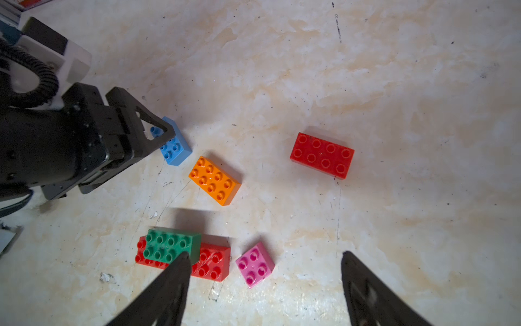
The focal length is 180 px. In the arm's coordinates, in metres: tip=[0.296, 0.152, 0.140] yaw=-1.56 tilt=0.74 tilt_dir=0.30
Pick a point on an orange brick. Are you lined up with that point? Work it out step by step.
Orange brick: at (216, 182)
Spot straight below the gripper: (290, 232)
Error right in the picture ~ -0.093 m
Error up in the picture ~ 0.057 m
Picture right, in the arm's axes = (cos(yaw), sin(yaw)) = (cos(-1.56), sin(-1.56)) = (0.011, -1.000)
Picture up, in the arm's axes = (-sin(yaw), cos(yaw)) = (1.000, 0.011)
Move = error right * picture right + error up * picture up = -0.093 * (0.011, -1.000) + 0.057 * (1.000, 0.011) = (0.056, 0.094) m
New position = tip + move = (0.296, 0.152) + (0.056, 0.094) = (0.352, 0.246) m
Length of the move = sqrt(0.056**2 + 0.094**2) = 0.109 m
Lined up (within 0.02 m)? 0.109 >= 0.02, so no
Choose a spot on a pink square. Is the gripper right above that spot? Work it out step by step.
Pink square: at (256, 265)
Spot straight below the gripper: (290, 232)
Error right in the picture ~ -0.038 m
Error up in the picture ~ -0.033 m
Picture right, in the arm's axes = (cos(yaw), sin(yaw)) = (cos(-1.56), sin(-1.56)) = (0.011, -1.000)
Picture up, in the arm's axes = (-sin(yaw), cos(yaw)) = (1.000, 0.011)
Move = error right * picture right + error up * picture up = -0.038 * (0.011, -1.000) + (-0.033) * (1.000, 0.011) = (-0.033, 0.038) m
New position = tip + move = (0.296, 0.152) + (-0.033, 0.038) = (0.263, 0.190) m
Length of the move = sqrt((-0.033)**2 + 0.038**2) = 0.050 m
Lined up (within 0.02 m)? 0.050 >= 0.02, so no
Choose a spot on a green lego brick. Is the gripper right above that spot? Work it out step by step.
Green lego brick: at (167, 241)
Spot straight below the gripper: (290, 232)
Error right in the picture ~ -0.145 m
Error up in the picture ~ -0.011 m
Picture right, in the arm's axes = (cos(yaw), sin(yaw)) = (cos(-1.56), sin(-1.56)) = (0.011, -1.000)
Picture up, in the arm's axes = (-sin(yaw), cos(yaw)) = (1.000, 0.011)
Move = error right * picture right + error up * picture up = -0.145 * (0.011, -1.000) + (-0.011) * (1.000, 0.011) = (-0.013, 0.145) m
New position = tip + move = (0.296, 0.152) + (-0.013, 0.145) = (0.283, 0.297) m
Length of the move = sqrt((-0.013)**2 + 0.145**2) = 0.146 m
Lined up (within 0.02 m)? 0.146 >= 0.02, so no
